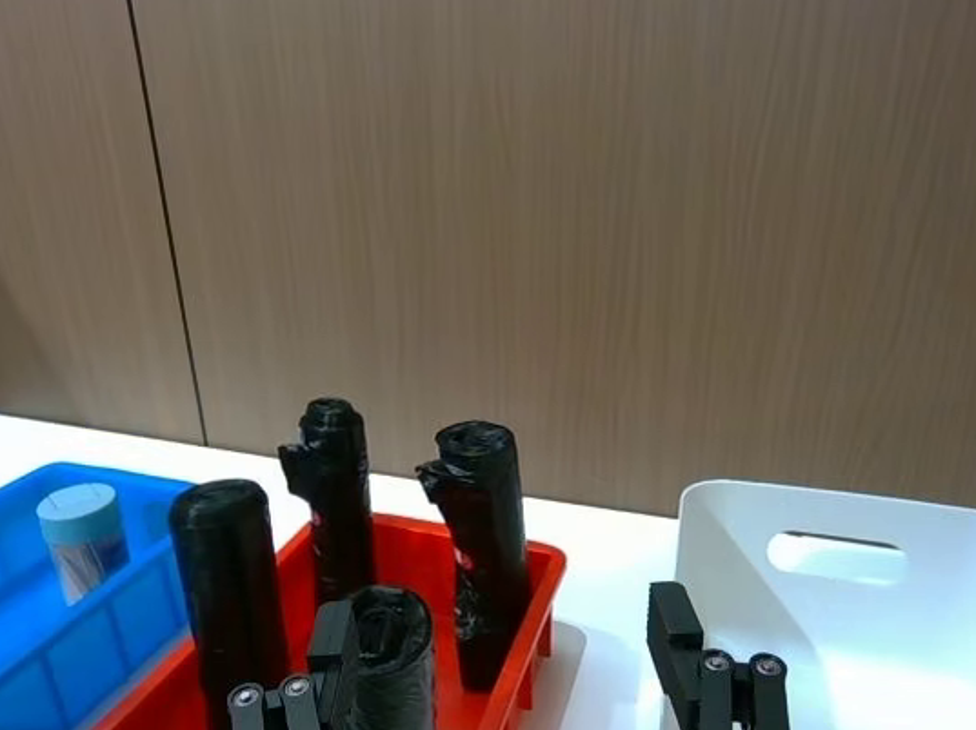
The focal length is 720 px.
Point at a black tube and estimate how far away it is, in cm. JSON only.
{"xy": [220, 520], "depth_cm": 32.5}
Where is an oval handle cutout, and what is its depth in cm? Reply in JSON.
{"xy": [866, 562], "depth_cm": 44.7}
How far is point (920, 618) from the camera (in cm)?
42.6
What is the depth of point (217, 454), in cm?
74.5
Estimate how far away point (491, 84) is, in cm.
54.4
